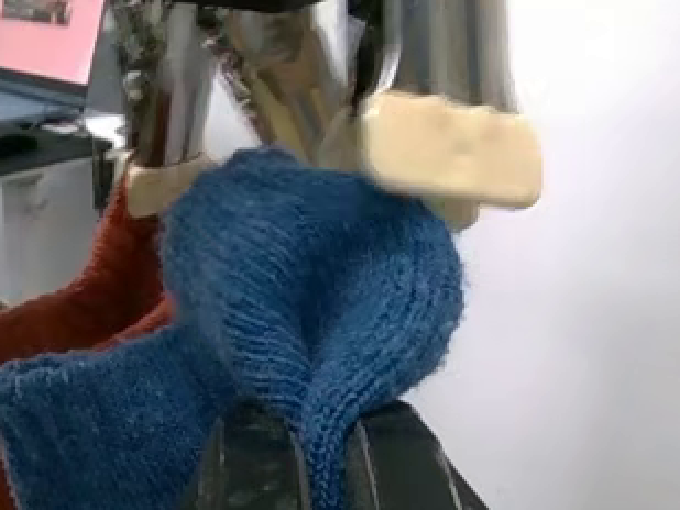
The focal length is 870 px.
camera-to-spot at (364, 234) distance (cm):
10.4
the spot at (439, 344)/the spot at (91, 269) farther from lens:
spot at (91, 269)
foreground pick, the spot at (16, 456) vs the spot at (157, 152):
spot at (16, 456)
